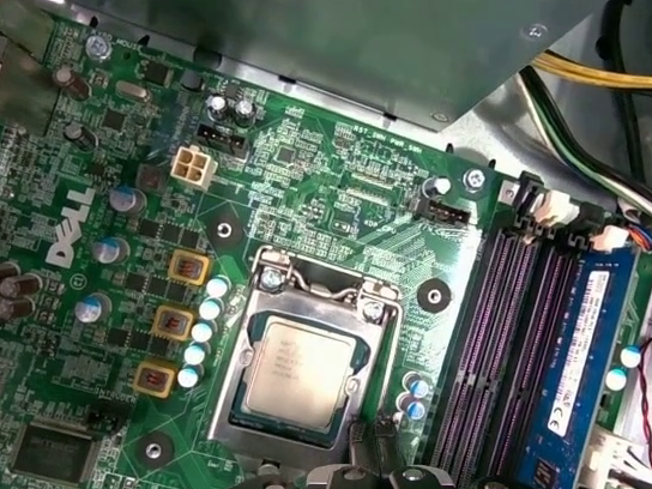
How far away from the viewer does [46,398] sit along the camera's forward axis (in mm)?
151

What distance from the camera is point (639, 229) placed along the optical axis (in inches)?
6.26

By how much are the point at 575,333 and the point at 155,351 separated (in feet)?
0.449

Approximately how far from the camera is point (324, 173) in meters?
0.162

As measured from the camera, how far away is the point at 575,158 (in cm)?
16.3

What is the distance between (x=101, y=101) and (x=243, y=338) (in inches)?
3.53

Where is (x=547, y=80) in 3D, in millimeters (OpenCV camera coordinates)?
(86, -63, 181)

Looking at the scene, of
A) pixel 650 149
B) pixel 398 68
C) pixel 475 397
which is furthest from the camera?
pixel 650 149

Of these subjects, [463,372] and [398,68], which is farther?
[463,372]

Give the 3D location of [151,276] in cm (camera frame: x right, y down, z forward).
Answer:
(-5.7, 1.0, 15.6)

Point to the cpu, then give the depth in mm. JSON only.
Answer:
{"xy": [289, 369], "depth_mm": 153}

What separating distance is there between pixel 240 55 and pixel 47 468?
147mm

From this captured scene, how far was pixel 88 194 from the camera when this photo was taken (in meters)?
0.155

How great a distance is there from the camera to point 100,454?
151mm

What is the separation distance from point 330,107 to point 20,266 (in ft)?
0.374

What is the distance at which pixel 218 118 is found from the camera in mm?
157

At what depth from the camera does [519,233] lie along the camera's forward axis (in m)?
0.159

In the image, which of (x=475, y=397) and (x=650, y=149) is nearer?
(x=475, y=397)
